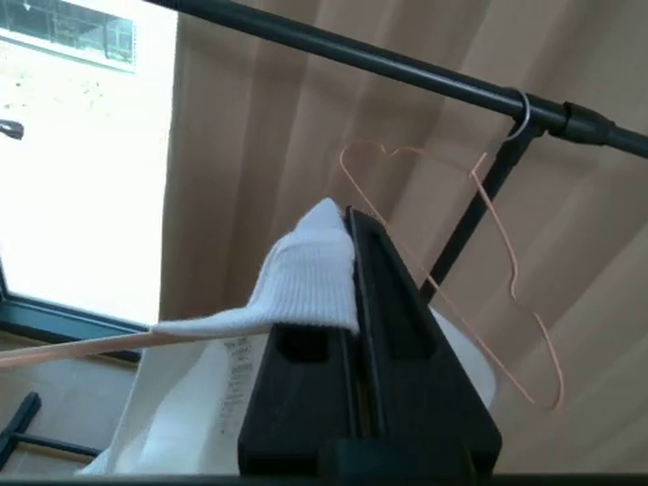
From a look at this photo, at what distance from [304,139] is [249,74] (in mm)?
129

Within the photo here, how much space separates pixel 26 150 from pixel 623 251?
131.7 cm

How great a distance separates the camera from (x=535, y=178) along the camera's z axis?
25.43 inches

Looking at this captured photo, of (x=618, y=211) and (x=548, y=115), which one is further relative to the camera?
(x=618, y=211)

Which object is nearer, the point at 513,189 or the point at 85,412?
the point at 513,189

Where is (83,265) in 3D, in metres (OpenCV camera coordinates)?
(-0.745, 0.069, 1.307)

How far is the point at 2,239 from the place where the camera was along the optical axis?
1.271 m

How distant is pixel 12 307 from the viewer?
53.69 inches

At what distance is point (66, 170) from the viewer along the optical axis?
1102 mm

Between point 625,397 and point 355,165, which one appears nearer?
point 355,165

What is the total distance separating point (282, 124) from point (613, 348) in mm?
762

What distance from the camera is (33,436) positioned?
1125 millimetres

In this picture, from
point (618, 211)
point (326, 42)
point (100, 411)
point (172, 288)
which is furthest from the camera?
point (100, 411)

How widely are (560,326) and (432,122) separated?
1.639 ft

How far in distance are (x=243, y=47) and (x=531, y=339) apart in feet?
2.528

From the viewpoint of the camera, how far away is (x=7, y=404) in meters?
1.182

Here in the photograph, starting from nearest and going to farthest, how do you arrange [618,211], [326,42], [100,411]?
[326,42] → [618,211] → [100,411]

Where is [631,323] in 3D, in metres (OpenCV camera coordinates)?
(0.564, 0.147, 0.807)

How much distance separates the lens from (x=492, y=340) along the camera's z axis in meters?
0.902

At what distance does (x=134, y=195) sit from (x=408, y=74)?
1005 mm

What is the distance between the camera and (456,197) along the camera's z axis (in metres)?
0.688

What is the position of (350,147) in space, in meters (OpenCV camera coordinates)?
(0.042, -0.149, 0.681)

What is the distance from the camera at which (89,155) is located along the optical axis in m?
1.071
